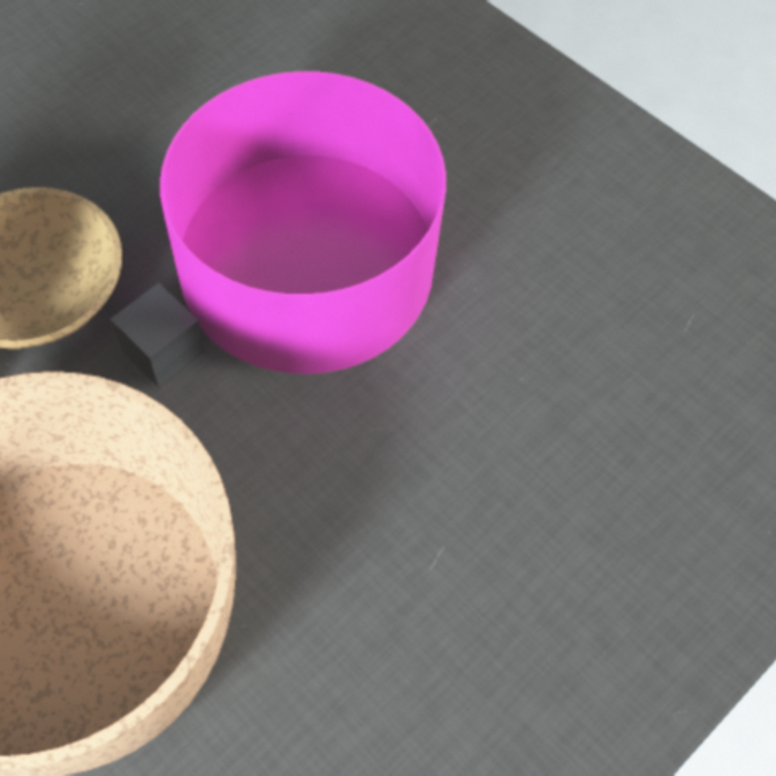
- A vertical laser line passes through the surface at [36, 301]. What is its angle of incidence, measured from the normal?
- 0 deg
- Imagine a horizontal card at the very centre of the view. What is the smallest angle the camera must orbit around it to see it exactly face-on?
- 28 deg
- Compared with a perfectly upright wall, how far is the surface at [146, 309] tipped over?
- 90 deg
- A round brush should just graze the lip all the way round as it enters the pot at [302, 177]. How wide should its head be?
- 11.8 centimeters
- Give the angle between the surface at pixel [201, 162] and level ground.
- 90 deg
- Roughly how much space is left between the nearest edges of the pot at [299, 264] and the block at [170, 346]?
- 0.6 centimeters
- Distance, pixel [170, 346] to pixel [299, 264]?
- 7.8 centimeters
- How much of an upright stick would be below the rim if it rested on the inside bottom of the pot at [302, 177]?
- 5.5 centimeters
